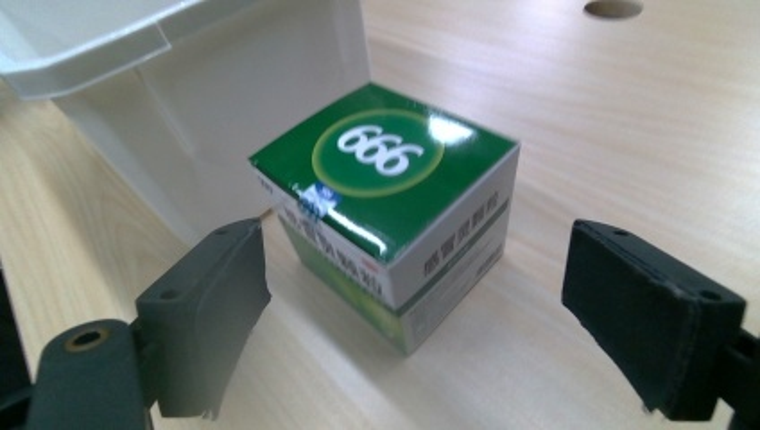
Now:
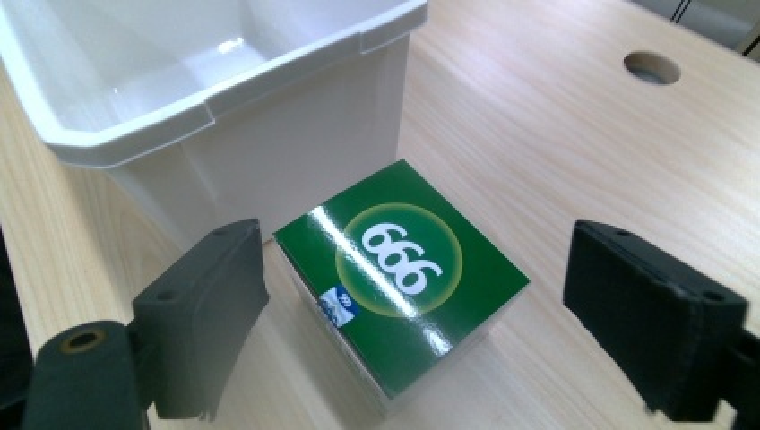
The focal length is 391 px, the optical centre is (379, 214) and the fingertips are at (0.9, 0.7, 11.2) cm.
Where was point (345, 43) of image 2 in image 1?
out of view
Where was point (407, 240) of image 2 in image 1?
[384, 135]
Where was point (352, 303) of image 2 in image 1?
[333, 193]
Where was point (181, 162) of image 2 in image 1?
[146, 98]
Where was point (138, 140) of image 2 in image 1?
[92, 61]
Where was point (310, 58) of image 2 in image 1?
out of view
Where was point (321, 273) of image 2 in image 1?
[298, 175]
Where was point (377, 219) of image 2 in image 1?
[351, 125]
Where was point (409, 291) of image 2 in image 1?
[391, 172]
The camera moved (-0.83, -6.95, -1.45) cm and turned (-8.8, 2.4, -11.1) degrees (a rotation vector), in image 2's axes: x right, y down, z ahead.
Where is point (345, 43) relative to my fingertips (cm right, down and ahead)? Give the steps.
Match in image 1: out of view, so can't triangulate
Depth: about 16.9 cm
Right of the camera = (x - centre x) * depth / focal length = (345 - 379) * 16.9 / 391 = -1.5 cm
Down from the camera = (y - centre y) * depth / focal length = (43 - 214) * 16.9 / 391 = -7.4 cm
From the fingertips = (right, down, depth) - fingertips = (-1.5, -7.4, 16.9) - (0.9, 0.7, 11.2) = (-2.4, -8.1, 5.7) cm
Between the fingers? no
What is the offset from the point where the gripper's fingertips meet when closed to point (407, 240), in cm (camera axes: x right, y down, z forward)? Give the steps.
Match in image 1: (384, 135)
Lens distortion: small
Corrected for the turn = (384, 135) rotated by (8.8, -2.4, 11.1) degrees = (389, 71)
Disparity in y = 71 - 240 = -169 px
Pixels from centre = 71 - 214 = -143 px
Depth = (focal length * move down - pixels from centre * move ahead) / disparity = (391 * (-6.95) - (-143) * (-1.45)) / (-169) = (-2717.45 - 207.35) / (-169) = -2924.8 / (-169) = 17.3 cm
Right of the camera = (x - centre x) * depth / focal length = (407 - 379) * 17.3 / 391 = 1.2 cm
Down from the camera = (y - centre y) * depth / focal length = (240 - 214) * 17.3 / 391 = 1.2 cm
From the fingertips = (right, down, depth) - fingertips = (1.2, 1.2, 17.3) - (0.9, 0.7, 11.2) = (0.3, 0.5, 6.1) cm
Between the fingers? no
